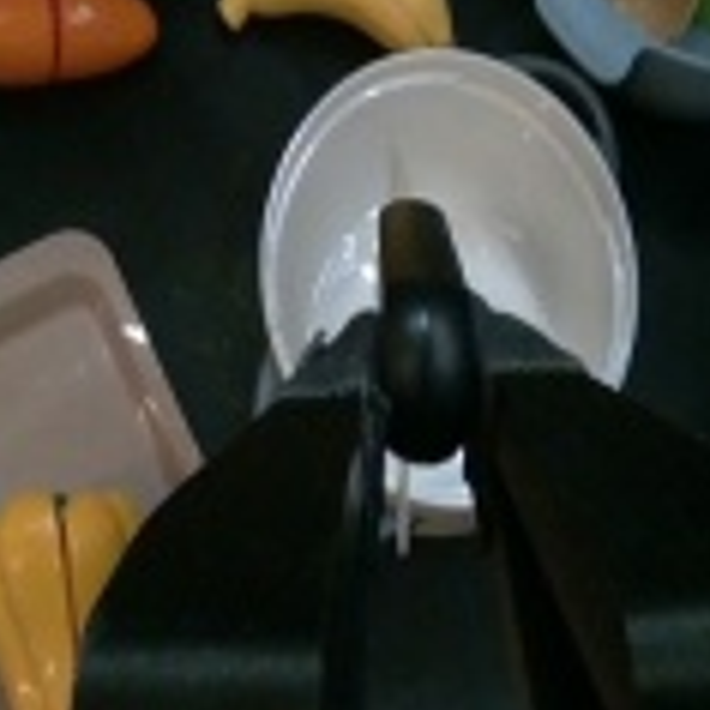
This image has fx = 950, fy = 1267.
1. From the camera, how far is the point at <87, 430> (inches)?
12.7 inches, roughly.
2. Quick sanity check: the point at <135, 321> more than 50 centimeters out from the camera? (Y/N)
N.
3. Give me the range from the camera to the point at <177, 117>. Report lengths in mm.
Somewhere near 353 millimeters.
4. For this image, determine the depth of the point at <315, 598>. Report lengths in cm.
Maybe 7.9 centimeters.
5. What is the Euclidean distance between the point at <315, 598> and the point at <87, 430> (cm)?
Approximately 25.9 centimeters.
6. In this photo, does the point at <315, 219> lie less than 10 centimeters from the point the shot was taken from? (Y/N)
N.
